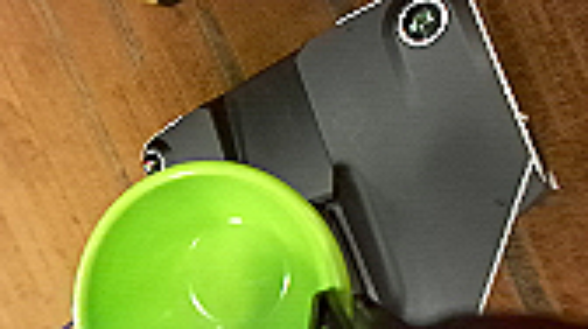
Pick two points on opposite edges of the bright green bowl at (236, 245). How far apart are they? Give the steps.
Actual span ≈ 11.2 cm
Edge pixels: (85, 245), (337, 245)
Span in pixels = 337 − 85 = 252 px
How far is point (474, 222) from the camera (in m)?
0.380
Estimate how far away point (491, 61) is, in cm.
35.4
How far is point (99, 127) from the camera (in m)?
1.145
